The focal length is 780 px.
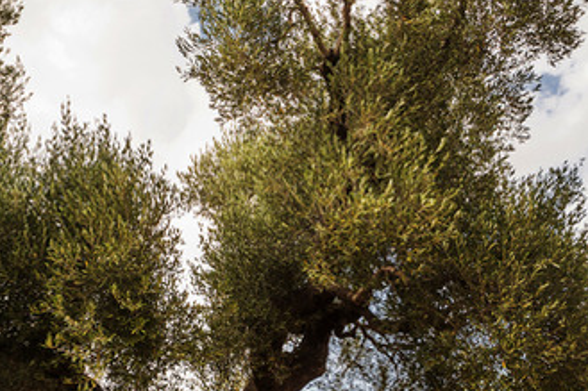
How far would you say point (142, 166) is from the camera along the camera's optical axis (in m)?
17.4

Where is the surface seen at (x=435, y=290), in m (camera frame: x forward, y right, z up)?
(18.14, 3.11, -2.11)

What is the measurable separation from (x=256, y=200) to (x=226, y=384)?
4802 mm

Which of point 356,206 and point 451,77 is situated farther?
point 451,77

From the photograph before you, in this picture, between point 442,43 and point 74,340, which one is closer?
point 74,340

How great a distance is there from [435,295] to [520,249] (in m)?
2.16

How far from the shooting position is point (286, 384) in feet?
64.3

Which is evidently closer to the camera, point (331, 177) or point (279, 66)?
point (331, 177)

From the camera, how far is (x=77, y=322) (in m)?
15.3

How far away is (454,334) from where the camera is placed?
17700 millimetres

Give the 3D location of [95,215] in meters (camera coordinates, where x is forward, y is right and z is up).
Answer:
(15.80, -4.09, -0.41)

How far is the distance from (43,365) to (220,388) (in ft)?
16.9

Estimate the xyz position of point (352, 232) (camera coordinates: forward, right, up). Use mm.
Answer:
(15759, 1135, -731)

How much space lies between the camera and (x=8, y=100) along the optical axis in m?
21.0

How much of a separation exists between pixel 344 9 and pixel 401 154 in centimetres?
451

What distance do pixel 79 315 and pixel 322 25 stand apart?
932 cm

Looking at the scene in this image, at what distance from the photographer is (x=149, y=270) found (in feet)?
53.1

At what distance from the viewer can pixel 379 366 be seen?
20921 mm

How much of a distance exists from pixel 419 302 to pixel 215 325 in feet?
14.9

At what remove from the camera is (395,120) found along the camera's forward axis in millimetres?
17078

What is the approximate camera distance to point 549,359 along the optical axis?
17.3m
